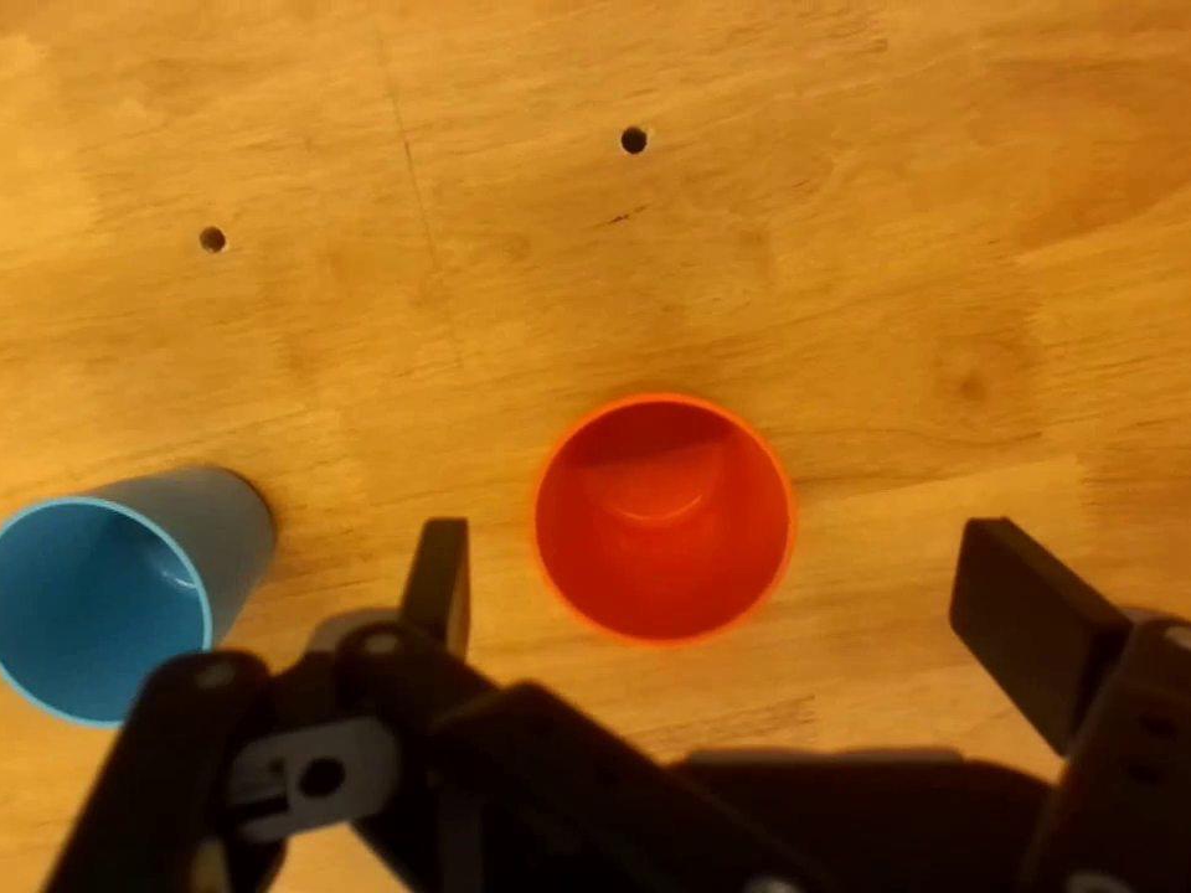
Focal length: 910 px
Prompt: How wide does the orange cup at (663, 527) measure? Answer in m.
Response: Around 0.083m, I'd say.

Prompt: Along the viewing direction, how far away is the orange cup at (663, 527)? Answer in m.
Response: About 0.349m from the camera.

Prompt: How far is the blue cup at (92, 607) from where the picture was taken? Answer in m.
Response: The blue cup at (92, 607) sits about 0.338m away.

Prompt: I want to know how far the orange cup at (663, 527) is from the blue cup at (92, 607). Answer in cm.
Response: Best guess: 21.5cm.

